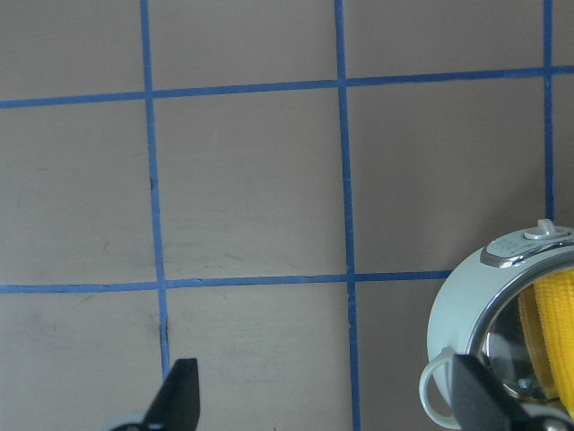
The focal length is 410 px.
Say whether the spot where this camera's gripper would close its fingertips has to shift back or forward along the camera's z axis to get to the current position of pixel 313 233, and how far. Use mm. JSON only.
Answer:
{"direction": "forward", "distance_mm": 347}

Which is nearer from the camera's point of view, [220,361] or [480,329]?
[480,329]

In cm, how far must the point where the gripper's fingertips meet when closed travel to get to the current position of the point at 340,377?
38.4

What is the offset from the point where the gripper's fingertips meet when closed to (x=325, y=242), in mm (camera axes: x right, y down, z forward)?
(30, -24, 347)

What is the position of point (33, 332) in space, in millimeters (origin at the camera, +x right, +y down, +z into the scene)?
(-330, 151, 531)

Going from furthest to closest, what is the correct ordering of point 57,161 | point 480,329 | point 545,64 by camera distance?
point 57,161 > point 545,64 > point 480,329

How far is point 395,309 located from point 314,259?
0.116 meters

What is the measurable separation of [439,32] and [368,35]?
0.084 metres

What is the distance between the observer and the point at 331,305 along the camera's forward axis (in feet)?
1.675

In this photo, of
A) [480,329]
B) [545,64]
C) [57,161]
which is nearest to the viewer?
[480,329]

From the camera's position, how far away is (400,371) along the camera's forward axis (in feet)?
1.672

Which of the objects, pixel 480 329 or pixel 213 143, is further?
pixel 213 143

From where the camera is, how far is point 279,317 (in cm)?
51.4

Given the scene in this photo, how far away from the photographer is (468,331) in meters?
0.379

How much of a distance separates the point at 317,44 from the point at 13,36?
1.240 feet

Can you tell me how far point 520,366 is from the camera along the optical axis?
1.484 feet

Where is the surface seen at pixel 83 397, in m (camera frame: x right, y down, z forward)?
(-0.266, 0.235, 0.532)

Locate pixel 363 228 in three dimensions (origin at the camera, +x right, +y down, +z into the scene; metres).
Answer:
(0.089, 0.017, 0.505)

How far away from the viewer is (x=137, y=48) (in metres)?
0.508

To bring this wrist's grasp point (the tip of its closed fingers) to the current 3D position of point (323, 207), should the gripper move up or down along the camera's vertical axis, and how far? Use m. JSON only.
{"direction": "up", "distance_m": 0.067}

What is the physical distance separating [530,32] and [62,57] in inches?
22.27

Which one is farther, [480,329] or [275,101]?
[275,101]

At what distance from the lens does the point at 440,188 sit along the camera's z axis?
49.8 cm

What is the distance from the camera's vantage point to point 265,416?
0.521m

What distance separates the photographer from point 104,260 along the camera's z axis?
522mm

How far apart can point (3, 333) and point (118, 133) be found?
0.300 meters

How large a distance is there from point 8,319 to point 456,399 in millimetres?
578
